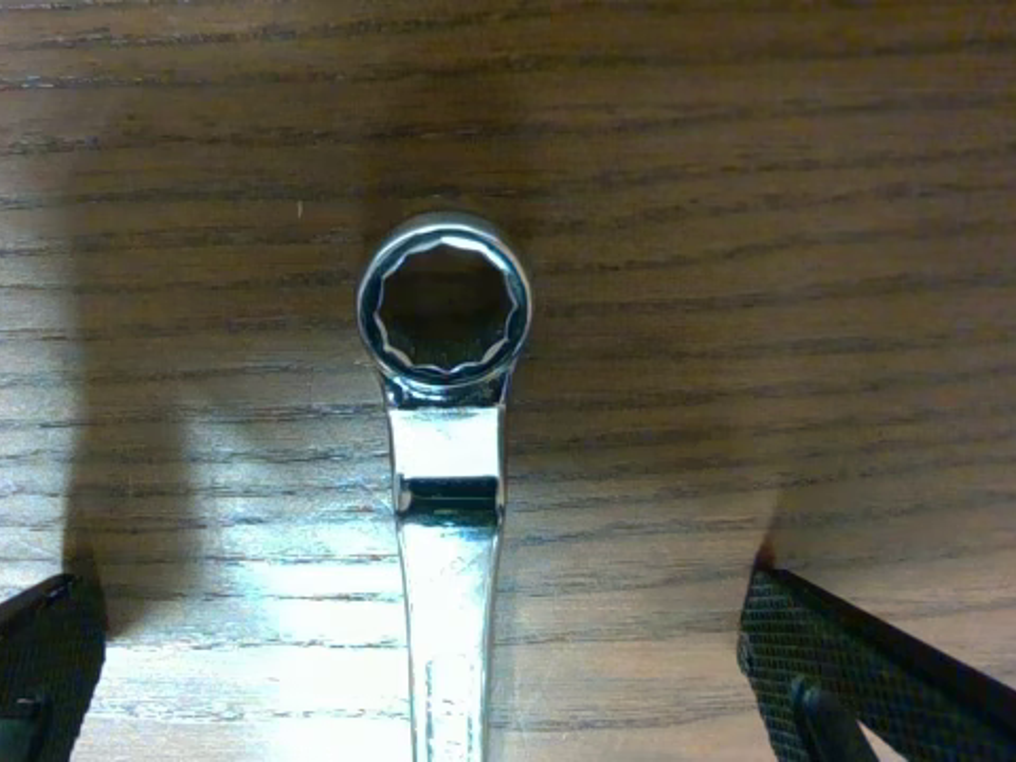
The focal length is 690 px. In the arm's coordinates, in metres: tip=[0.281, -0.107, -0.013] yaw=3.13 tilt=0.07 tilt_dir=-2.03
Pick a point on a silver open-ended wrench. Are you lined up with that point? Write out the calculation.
Silver open-ended wrench: at (445, 352)
Going straight down, the gripper lands at: (407, 630)
Error right in the image: about 0.004 m
Error up in the image: about 0.042 m
Image right, in the arm's axes = (cos(yaw), sin(yaw)) = (cos(3.13), sin(3.13)) = (-1.000, 0.012)
Image up, in the arm's axes = (-sin(yaw), cos(yaw)) = (-0.012, -1.000)
Move = error right * image right + error up * image up = 0.004 * (-1.000, 0.012) + 0.042 * (-0.012, -1.000) = (-0.005, -0.042) m
New position = tip + move = (0.281, -0.107) + (-0.005, -0.042) = (0.276, -0.149) m
Distance to move = sqrt((-0.005)^2 + (-0.042)^2) = 0.042 m
Lined up (within 0.02 m)? 0.042 >= 0.02, so no
